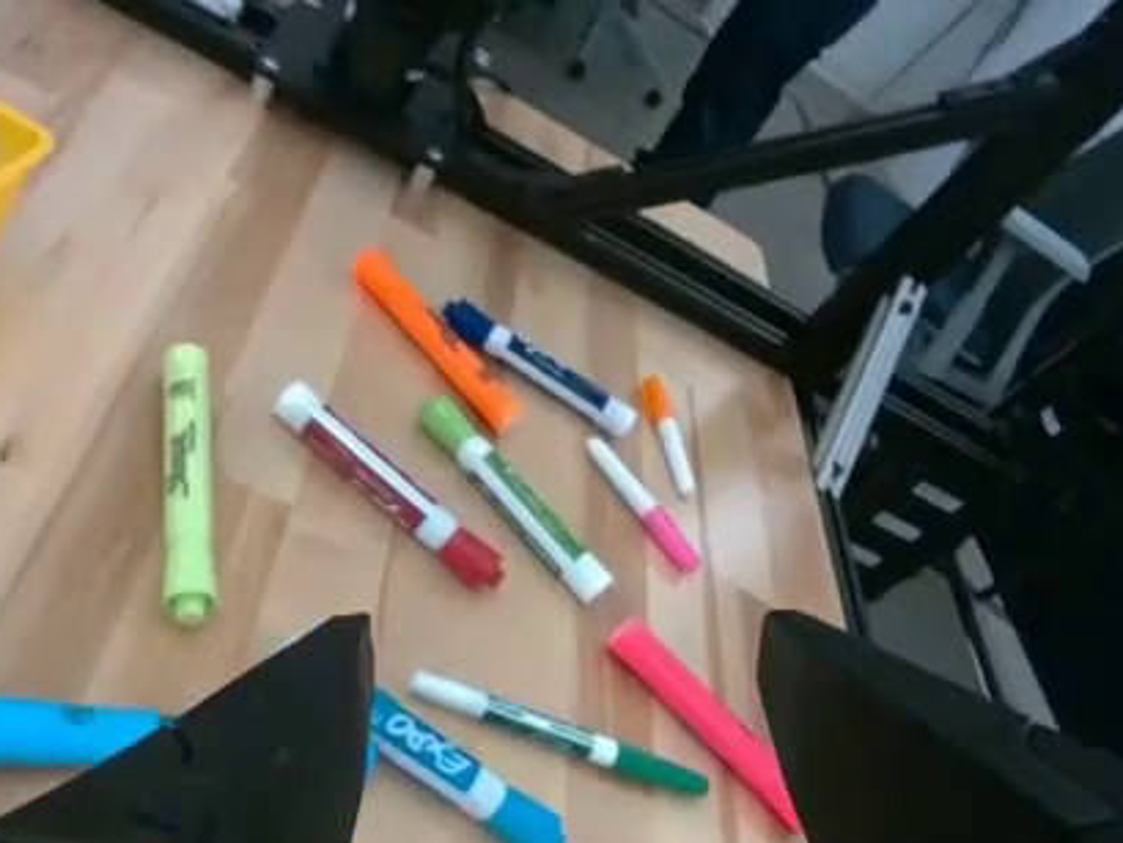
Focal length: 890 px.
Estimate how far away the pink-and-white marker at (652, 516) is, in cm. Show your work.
Physical span ≈ 8.8 cm
Edges: (590, 438), (695, 569)
Apparent span = √((695 - 590)² + (569 - 438)²) = 168 px
Distance from the camera = focal length × physical span / apparent span = 890 × 8.8 / 168 = 46.6 cm
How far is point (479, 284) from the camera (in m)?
0.528
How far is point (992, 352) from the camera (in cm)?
188.9
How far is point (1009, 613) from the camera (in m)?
2.426
